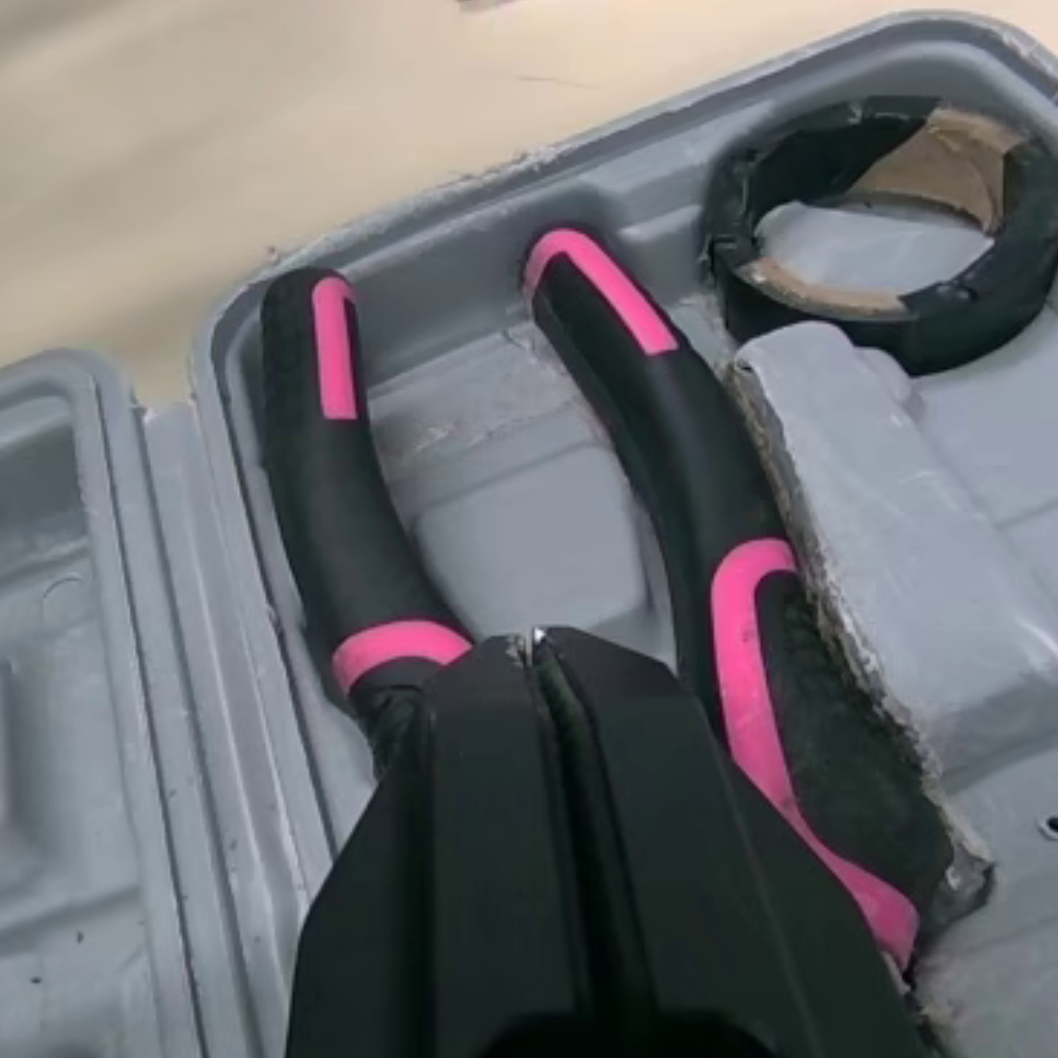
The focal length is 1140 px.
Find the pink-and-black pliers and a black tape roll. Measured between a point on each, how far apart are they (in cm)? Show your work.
Pink-and-black pliers: at (796, 724), depth: about 10.9 cm
Black tape roll: at (923, 151), depth: about 15.8 cm
Difference across the image: about 8.1 cm
Depth difference = 15.8 - 10.9 = 4.9 cm
Straight-line distance = sqrt(difference across the image^2 + depth difference^2) = sqrt(8.1^2 + 4.9^2) = 9.5 cm
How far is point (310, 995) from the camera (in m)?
0.062
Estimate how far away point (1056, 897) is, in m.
0.110
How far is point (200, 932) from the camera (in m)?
0.112
